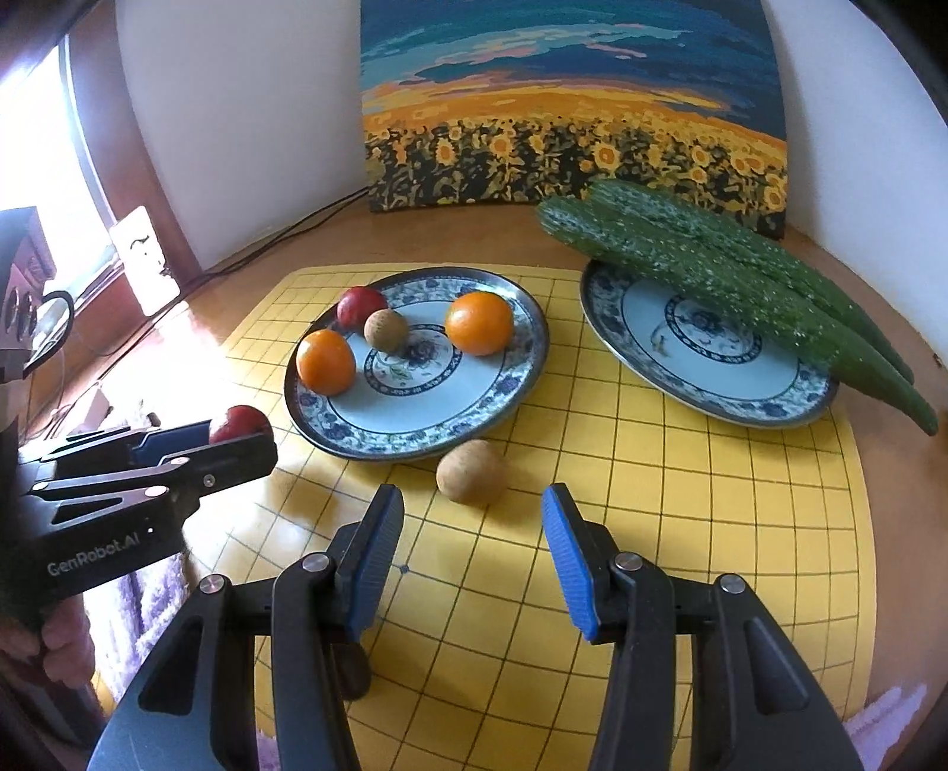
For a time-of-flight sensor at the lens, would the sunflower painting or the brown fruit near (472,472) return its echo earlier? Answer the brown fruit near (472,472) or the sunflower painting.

the brown fruit

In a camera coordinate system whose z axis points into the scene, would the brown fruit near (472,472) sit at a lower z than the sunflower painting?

yes

